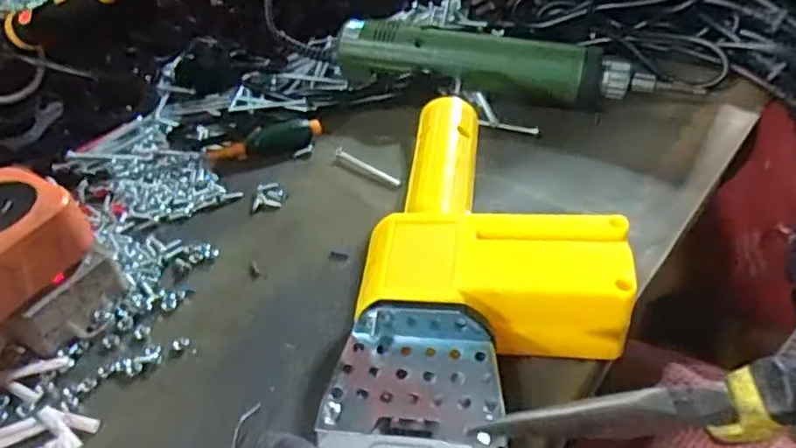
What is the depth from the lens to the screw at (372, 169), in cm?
41.5
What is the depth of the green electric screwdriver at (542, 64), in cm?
45.4
